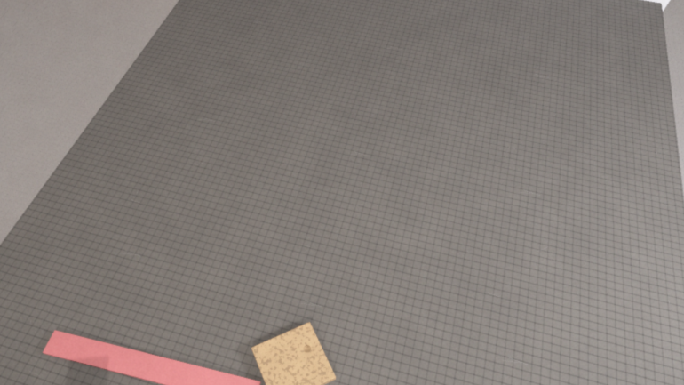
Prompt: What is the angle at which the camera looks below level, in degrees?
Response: 55

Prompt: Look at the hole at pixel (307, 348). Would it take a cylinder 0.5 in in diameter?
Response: No

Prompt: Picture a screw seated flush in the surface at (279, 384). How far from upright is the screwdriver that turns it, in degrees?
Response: 0

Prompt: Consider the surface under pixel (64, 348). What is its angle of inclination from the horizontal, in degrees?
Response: 0

